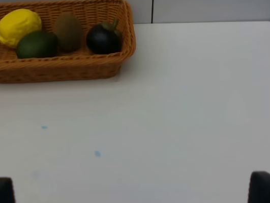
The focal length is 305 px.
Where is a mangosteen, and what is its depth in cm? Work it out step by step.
Pixel: (104, 38)
Opposite edges: (86, 43), (121, 33)
Size in the image = sqrt((121 - 86)^2 + (43 - 33)^2) = 36 px
Actual size: about 6.8 cm
Depth = focal length * actual size / size in the image = 305 * 6.8 / 36 = 57.6 cm
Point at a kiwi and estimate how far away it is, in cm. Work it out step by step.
Pixel: (68, 31)
Opposite edges: (63, 13), (73, 51)
Size in the image = sqrt((73 - 63)^2 + (51 - 13)^2) = 39 px
Actual size: about 7.3 cm
Depth = focal length * actual size / size in the image = 305 * 7.3 / 39 = 57.1 cm
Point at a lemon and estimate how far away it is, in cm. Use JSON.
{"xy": [20, 26], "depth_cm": 56.7}
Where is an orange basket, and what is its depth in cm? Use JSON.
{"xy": [51, 72], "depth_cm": 53.5}
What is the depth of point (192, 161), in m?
0.444
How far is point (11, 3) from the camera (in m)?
0.612
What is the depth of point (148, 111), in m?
0.515
